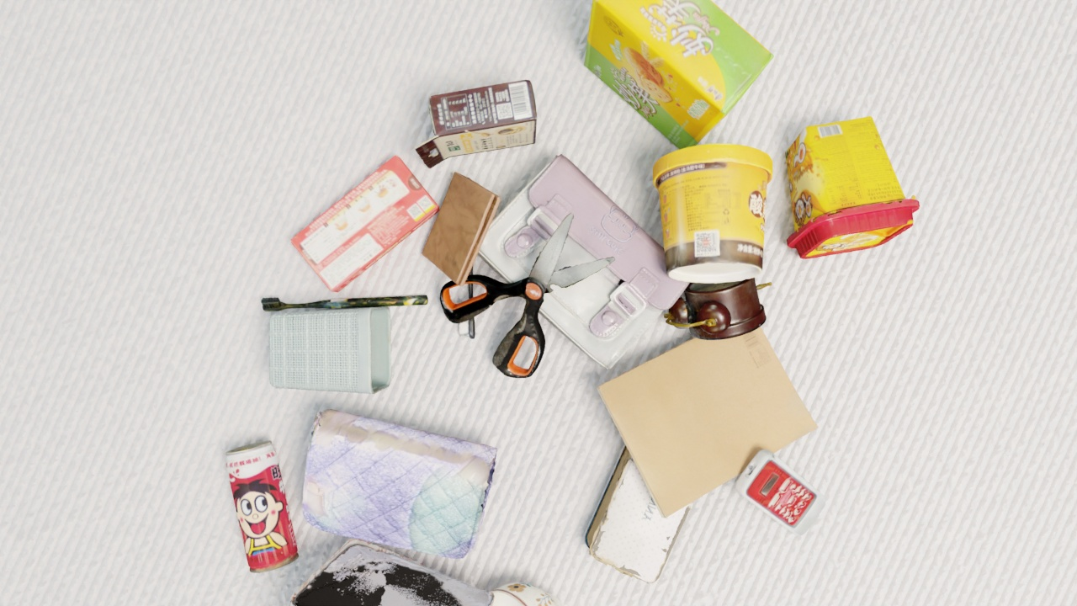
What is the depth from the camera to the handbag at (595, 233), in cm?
82.9
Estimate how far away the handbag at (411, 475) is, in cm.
82.4
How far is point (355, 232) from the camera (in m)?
0.846
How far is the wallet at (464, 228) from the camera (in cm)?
81.4
